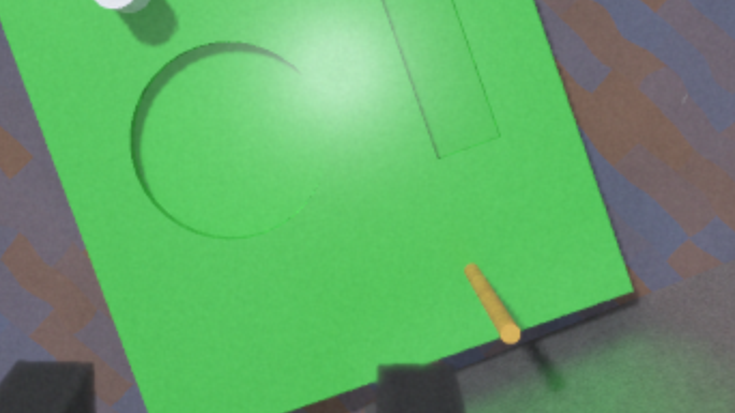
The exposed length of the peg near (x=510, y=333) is 61 mm.
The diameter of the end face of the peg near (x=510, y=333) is 4 mm.
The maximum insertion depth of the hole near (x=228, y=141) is 5 mm.
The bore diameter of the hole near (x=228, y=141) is 54 mm.
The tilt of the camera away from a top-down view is 8 deg.
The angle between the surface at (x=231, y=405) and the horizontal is 0 deg.
